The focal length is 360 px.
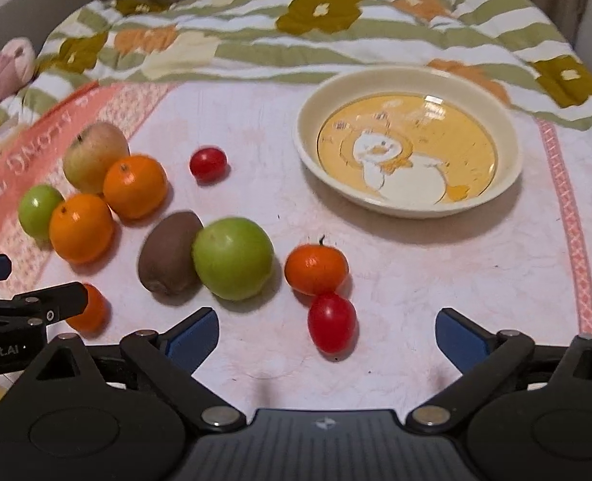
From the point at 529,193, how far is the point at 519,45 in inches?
32.51

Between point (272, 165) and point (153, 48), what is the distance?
0.921m

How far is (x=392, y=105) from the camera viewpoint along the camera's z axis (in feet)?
1.114

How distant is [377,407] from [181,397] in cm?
15.9

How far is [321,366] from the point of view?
0.211 m

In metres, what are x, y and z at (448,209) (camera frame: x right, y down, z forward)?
(0.101, -0.020, 0.223)

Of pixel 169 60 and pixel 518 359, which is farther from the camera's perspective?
pixel 169 60

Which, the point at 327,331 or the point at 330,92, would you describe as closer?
the point at 327,331

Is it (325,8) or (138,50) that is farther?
(138,50)

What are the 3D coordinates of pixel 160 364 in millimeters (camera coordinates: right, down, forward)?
(-33, 30, 77)

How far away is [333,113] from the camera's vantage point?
13.35 inches

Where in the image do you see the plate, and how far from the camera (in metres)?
[411,210], 0.227 metres

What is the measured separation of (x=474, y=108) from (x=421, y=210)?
6.65 inches

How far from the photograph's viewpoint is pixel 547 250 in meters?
0.229

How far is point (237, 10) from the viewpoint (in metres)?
1.018

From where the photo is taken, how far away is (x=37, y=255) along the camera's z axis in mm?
299

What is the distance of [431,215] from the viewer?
242 mm

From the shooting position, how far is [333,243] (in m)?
0.262
